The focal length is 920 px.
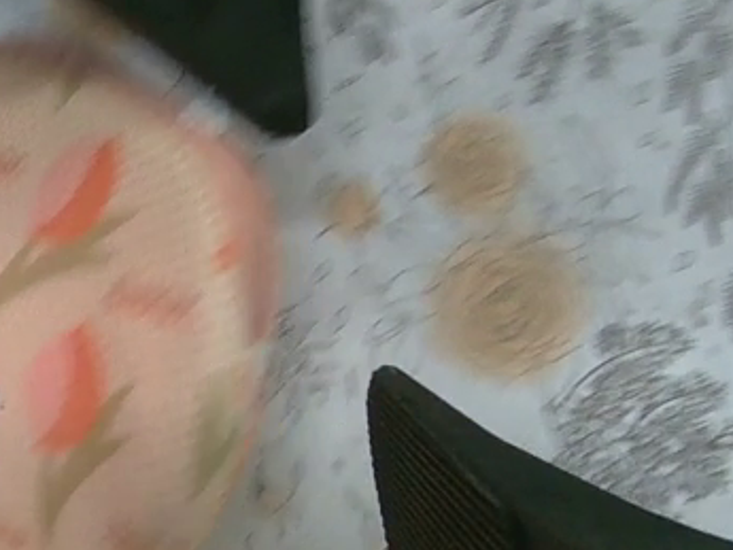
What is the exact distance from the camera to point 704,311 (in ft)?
0.843

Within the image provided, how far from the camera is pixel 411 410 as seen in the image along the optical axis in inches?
4.99

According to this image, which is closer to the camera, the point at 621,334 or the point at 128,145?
the point at 128,145

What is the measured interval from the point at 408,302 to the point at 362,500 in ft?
0.191

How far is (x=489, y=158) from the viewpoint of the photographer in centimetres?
27.3

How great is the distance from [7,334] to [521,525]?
6.10 inches

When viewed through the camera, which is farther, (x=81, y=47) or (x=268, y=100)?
(x=81, y=47)

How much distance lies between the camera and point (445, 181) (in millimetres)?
275

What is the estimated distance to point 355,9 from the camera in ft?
0.946

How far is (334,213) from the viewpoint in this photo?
28.0 centimetres

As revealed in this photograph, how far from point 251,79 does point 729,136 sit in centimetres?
13.6

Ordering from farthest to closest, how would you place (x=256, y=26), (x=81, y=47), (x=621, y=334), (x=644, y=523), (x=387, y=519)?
(x=621, y=334) > (x=81, y=47) > (x=256, y=26) > (x=387, y=519) > (x=644, y=523)

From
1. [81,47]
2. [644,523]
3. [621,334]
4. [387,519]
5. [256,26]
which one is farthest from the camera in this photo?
[621,334]

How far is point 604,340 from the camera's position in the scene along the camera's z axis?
260 millimetres

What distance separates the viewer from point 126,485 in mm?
194

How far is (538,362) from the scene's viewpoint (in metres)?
0.263

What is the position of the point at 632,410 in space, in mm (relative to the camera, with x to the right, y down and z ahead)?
(68, 36, 257)

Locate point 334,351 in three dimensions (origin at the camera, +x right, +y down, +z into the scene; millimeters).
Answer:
(-10, 23, 274)

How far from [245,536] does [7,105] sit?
0.142m

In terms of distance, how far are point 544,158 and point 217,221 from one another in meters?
0.114

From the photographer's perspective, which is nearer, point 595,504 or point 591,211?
point 595,504

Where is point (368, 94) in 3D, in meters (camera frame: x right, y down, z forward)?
(0.000, -0.055, 0.283)

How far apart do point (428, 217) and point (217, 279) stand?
3.83 inches
